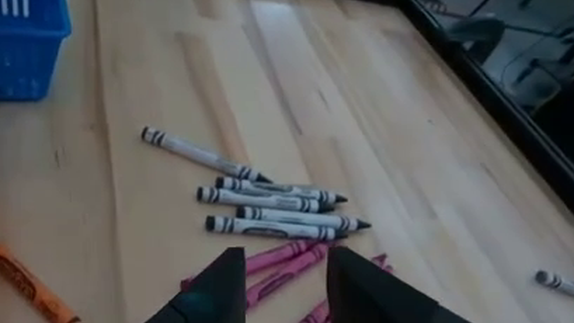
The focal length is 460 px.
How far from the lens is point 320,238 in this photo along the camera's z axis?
284 mm

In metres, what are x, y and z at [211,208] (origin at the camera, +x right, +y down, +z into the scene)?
(-0.046, 0.029, 0.272)

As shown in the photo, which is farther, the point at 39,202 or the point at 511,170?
the point at 511,170

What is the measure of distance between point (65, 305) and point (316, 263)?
14.2 cm

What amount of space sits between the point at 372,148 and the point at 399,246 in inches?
3.82

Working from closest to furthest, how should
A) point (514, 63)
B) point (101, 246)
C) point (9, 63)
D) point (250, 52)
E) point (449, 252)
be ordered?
point (101, 246) → point (9, 63) → point (449, 252) → point (250, 52) → point (514, 63)

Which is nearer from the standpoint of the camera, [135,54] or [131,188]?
[131,188]

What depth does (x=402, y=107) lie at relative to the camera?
44.6cm

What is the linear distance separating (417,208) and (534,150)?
183mm

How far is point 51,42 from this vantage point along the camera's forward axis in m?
0.248

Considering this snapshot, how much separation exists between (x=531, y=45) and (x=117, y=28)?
3.474 m

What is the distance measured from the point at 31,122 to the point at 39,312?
0.127m

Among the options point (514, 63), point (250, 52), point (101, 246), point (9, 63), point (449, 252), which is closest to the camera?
point (101, 246)

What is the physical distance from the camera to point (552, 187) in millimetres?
440

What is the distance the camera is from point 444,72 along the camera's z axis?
538 mm

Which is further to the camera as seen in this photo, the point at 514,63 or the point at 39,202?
the point at 514,63

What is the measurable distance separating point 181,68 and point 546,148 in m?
0.343

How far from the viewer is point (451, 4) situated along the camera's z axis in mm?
3311

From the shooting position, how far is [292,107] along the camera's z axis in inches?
14.98

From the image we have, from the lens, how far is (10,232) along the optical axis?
0.212 meters

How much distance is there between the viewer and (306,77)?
42.2 cm

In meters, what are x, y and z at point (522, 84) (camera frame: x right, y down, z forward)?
(1.347, -0.436, 2.800)

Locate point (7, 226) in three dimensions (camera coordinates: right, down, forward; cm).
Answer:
(-14.0, 3.2, 21.4)
